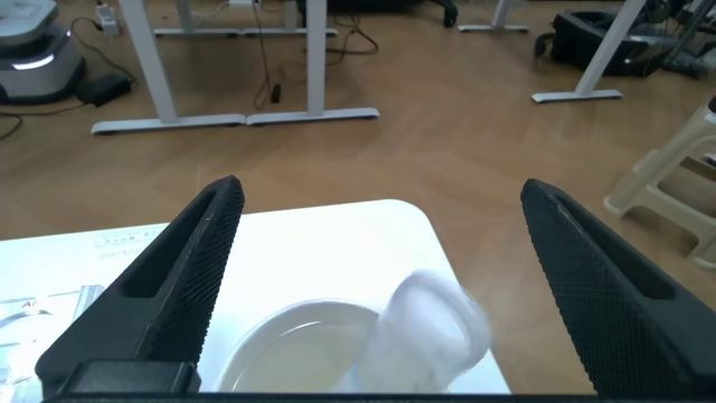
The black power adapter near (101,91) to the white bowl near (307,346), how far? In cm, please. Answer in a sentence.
My estimate is 188 cm.
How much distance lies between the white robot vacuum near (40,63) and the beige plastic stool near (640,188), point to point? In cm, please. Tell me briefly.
Roughly 236 cm in a straight line.
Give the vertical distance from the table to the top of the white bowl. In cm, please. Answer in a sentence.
It reaches 9 cm.
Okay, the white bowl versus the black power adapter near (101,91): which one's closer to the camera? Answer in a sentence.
That would be the white bowl.
